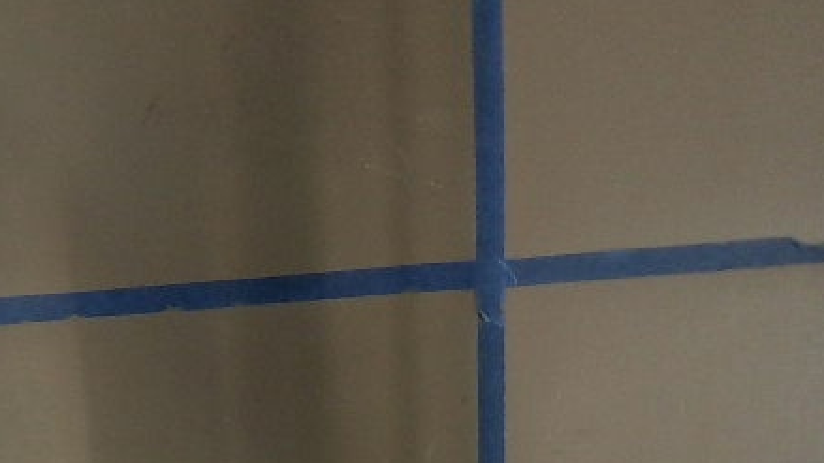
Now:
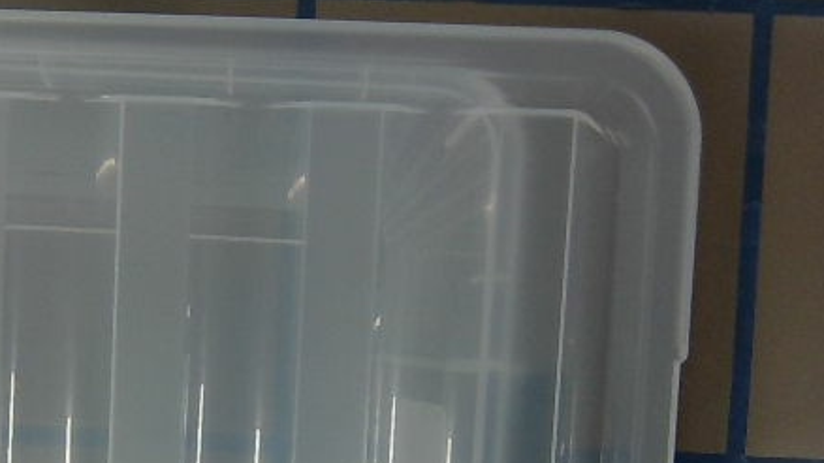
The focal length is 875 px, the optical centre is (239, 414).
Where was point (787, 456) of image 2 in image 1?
[570, 252]
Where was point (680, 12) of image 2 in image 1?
out of view
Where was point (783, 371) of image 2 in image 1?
[555, 120]
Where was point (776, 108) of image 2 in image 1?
out of view
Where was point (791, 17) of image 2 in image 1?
out of view
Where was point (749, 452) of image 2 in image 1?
[511, 253]
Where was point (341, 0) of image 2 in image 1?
out of view
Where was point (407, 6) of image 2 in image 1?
out of view
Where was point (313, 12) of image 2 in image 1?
out of view
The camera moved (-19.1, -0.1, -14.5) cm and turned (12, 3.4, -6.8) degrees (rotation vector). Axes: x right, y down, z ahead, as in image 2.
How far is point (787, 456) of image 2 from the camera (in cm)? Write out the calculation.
Same point in image 1: (570, 252)
Lens distortion: small
Without the rotation = (570, 252) rotated by (-12, -3.4, 6.8) degrees = (514, 474)
Parallax in x = 514 - 787 = -273 px
Pixels from centre = 514 - 239 = 275 px
Depth = (focal length × move right - pixels from centre × move ahead) / parallax = (875 × (-19.1) - 275 × (-14.5)) / (-273) = (-16712.5 - (-3987.5)) / (-273) = -12725 / (-273) = 46.6 cm
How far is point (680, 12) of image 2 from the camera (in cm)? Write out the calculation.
Same point in image 1: out of view, so can't triangulate
Depth by eye ≈ 45.0 cm
